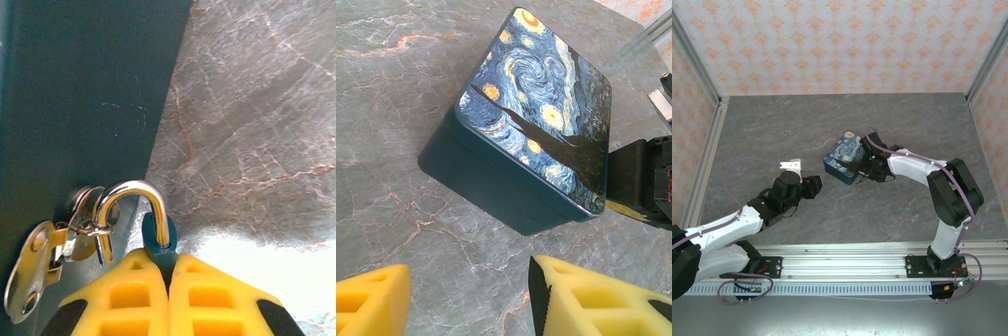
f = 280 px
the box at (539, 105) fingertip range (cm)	15
